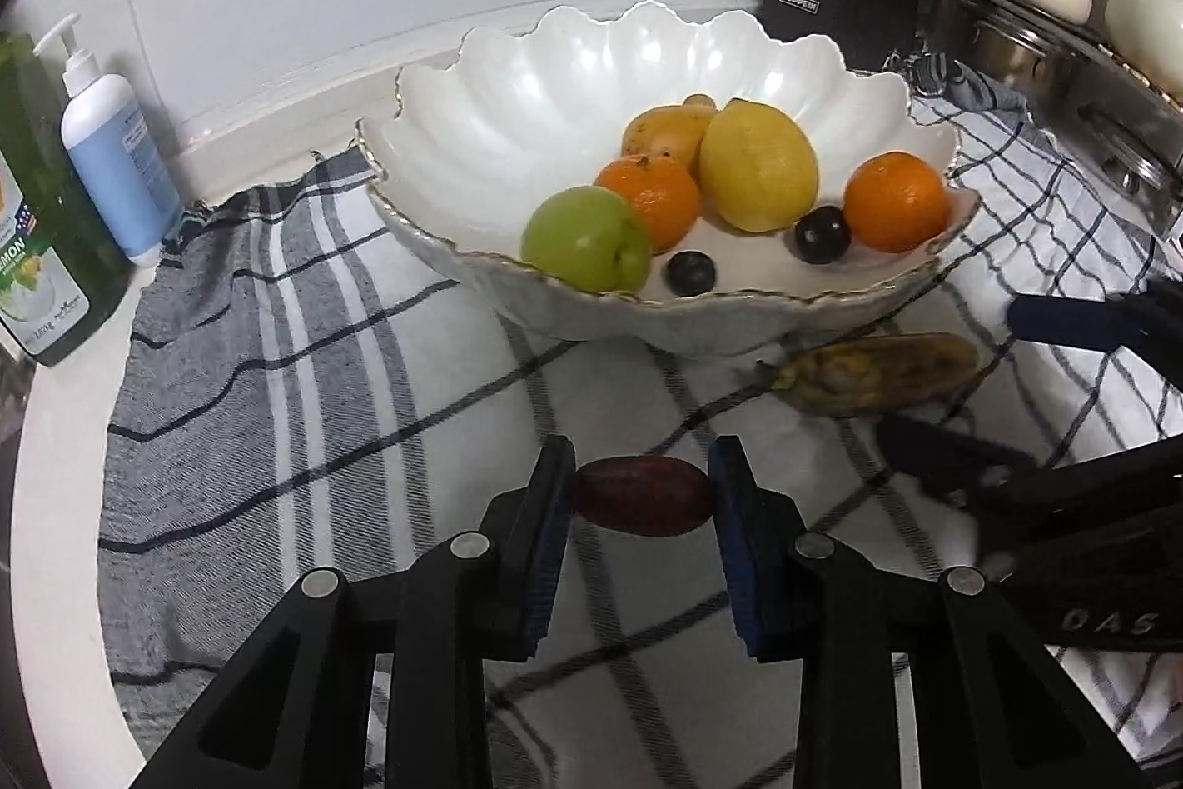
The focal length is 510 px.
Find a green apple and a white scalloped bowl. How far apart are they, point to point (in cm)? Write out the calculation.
Green apple: at (584, 237), depth: about 17.0 cm
White scalloped bowl: at (524, 121), depth: about 28.6 cm
Offset across the image: about 10.5 cm
Depth offset = 28.6 - 17.0 = 11.6 cm
Total distance = sqrt(offset across the image^2 + depth offset^2) = sqrt(10.5^2 + 11.6^2) = 15.6 cm
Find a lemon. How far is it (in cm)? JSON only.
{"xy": [755, 158], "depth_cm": 20.7}
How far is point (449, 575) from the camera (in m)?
0.068
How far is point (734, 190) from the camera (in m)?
0.214
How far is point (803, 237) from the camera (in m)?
0.222
